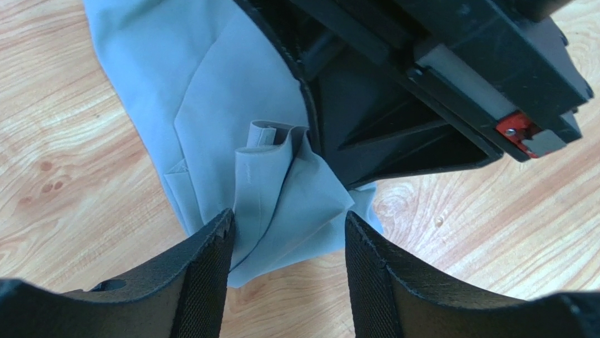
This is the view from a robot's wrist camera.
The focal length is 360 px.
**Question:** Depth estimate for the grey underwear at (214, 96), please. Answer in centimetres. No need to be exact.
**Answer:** Roughly 18 cm.

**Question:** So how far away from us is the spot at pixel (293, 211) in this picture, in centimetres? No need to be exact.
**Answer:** Roughly 15 cm.

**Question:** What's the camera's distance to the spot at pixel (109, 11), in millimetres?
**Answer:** Roughly 180 mm.

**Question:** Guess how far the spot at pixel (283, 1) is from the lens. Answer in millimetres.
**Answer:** Roughly 90 mm.

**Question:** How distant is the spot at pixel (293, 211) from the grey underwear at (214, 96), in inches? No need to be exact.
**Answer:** Roughly 3 in.

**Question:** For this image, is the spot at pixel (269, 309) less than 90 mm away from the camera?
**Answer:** No.

